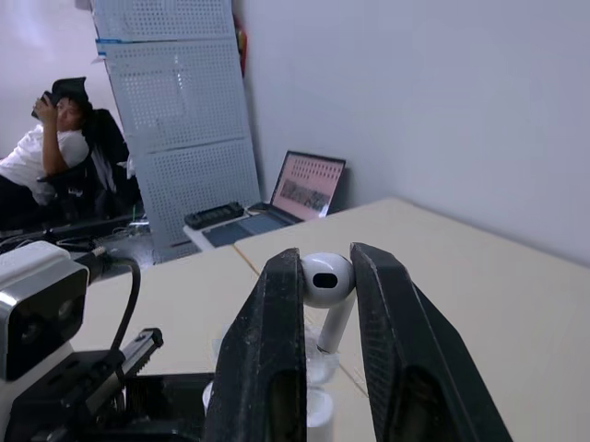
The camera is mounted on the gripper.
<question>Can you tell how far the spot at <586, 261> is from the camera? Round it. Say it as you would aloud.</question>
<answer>twenty inches</answer>
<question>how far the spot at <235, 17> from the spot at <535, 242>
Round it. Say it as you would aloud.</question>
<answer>fifty-two inches</answer>
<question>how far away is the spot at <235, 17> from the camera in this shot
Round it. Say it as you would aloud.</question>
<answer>fifty-four inches</answer>
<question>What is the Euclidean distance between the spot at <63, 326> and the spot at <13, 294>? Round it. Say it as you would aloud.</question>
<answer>one inch</answer>
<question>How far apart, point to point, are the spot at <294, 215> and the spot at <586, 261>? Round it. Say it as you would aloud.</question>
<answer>twenty-eight inches</answer>
